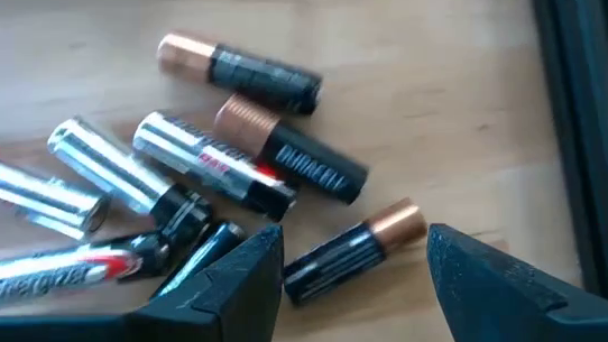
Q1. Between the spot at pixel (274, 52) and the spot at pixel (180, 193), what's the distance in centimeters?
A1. Just about 5.5 cm.

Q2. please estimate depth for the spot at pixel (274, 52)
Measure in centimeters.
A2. Estimated at 12.2 cm.

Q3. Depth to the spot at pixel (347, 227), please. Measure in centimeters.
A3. The camera is 12.0 cm from the spot at pixel (347, 227).

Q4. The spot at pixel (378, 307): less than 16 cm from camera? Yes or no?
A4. Yes.

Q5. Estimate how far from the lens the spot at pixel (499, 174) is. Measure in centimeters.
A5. Close to 12.3 cm.

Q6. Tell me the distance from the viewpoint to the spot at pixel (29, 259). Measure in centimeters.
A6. Maybe 10.8 cm.

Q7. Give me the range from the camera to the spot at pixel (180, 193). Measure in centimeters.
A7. The spot at pixel (180, 193) sits about 10.8 cm away.

